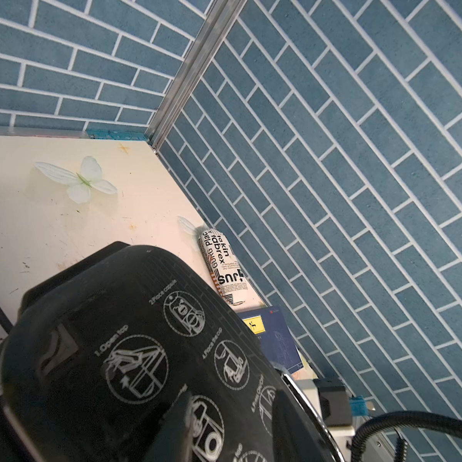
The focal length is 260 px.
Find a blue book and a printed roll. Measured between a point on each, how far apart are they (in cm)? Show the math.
Blue book: at (264, 320), depth ≈ 52.9 cm
Printed roll: at (228, 278), depth ≈ 49.1 cm
Offset across the image ≈ 11.2 cm
Depth offset = 52.9 - 49.1 = 3.8 cm
Total distance = √(offset across the image² + depth offset²) = √(11.2² + 3.8²) = 11.8 cm
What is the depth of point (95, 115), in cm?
50.0
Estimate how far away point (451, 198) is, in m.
0.420
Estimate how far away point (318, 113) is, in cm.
47.1
